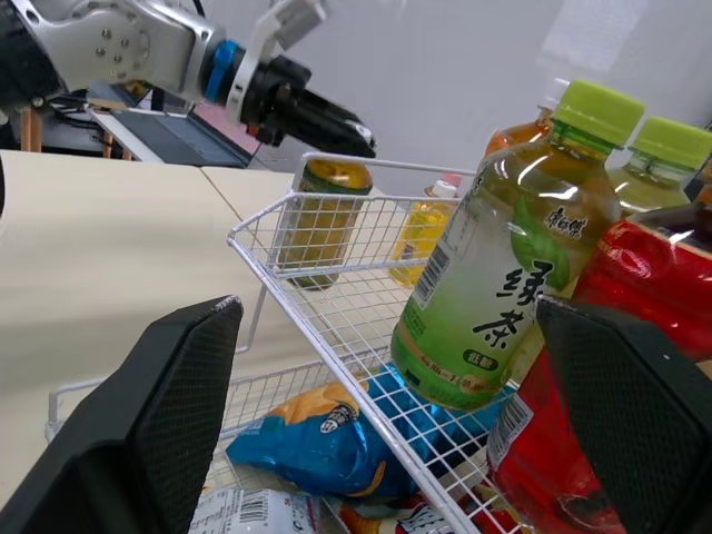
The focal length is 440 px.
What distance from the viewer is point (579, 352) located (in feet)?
0.28

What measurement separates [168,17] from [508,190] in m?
0.27

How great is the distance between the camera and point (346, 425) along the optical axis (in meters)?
0.23

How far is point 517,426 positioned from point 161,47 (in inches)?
12.93

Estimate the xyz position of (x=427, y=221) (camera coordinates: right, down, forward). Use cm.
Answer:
(8.9, -6.0, 56.1)

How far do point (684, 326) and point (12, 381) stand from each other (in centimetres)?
38.2

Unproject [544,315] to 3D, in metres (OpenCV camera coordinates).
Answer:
(0.045, 0.011, 0.104)

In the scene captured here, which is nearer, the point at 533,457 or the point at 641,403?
the point at 641,403

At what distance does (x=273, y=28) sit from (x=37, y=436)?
0.31 m

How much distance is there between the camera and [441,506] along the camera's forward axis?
12.8cm

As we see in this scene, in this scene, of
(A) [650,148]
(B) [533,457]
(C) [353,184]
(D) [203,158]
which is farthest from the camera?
(D) [203,158]

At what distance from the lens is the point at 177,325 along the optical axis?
76mm

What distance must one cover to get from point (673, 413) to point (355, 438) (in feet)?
0.60

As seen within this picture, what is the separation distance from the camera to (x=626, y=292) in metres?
0.13

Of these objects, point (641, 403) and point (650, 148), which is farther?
point (650, 148)

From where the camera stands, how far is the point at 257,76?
312 millimetres

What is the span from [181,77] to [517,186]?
10.64 inches

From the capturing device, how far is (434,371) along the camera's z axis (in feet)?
0.66

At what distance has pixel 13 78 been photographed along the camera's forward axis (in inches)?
10.79

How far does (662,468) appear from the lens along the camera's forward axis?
6.3cm

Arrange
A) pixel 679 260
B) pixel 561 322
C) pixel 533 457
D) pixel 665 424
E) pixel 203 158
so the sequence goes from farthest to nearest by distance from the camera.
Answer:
pixel 203 158
pixel 533 457
pixel 679 260
pixel 561 322
pixel 665 424

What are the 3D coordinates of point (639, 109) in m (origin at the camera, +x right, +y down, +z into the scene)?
(0.102, -0.058, 0.155)

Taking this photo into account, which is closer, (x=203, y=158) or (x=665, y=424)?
(x=665, y=424)
